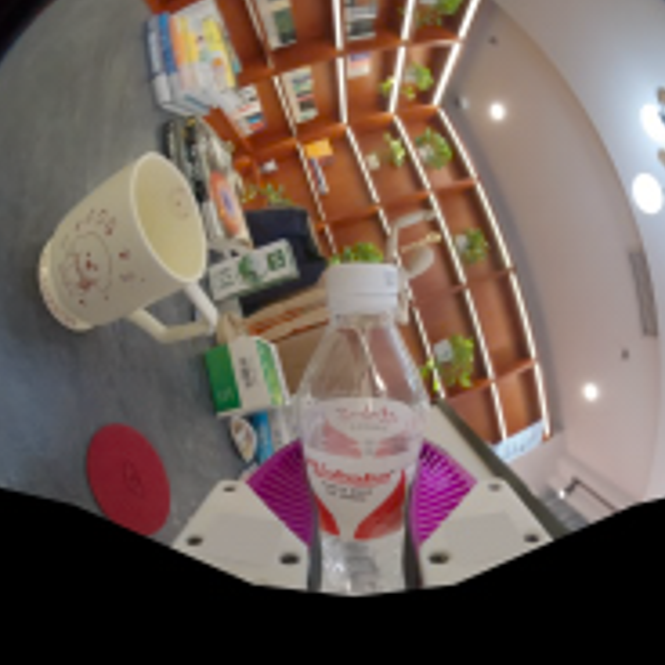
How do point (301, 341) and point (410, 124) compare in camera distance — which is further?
point (410, 124)

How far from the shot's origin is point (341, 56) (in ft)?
4.321

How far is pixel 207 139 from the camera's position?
440mm

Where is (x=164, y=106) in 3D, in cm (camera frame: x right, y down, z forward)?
(-27.8, -34.7, 34.6)

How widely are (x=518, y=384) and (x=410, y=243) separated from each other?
1508 mm

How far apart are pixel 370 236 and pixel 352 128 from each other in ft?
3.059

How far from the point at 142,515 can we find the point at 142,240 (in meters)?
0.193

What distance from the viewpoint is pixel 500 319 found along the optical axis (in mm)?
2320

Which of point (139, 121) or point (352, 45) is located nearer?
point (139, 121)

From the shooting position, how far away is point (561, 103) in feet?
3.295

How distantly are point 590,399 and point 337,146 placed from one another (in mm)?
2860

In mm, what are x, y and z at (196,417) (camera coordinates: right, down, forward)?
(-148, 93, 313)

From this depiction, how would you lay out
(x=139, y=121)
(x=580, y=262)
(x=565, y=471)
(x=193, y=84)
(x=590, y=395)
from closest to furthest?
(x=139, y=121), (x=193, y=84), (x=580, y=262), (x=590, y=395), (x=565, y=471)

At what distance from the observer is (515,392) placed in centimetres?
234.2

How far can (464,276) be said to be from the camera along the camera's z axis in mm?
2196

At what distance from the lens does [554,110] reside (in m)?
1.095

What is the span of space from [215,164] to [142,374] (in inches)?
14.94

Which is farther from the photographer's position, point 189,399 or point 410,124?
point 410,124

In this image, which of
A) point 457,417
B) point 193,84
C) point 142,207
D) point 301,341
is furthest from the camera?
point 457,417

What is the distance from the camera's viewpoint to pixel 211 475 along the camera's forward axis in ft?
0.965

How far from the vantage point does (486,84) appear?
1.545 metres

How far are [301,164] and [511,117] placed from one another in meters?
1.710

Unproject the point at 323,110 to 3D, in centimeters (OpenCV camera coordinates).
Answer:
(-10.6, -177.3, 208.4)
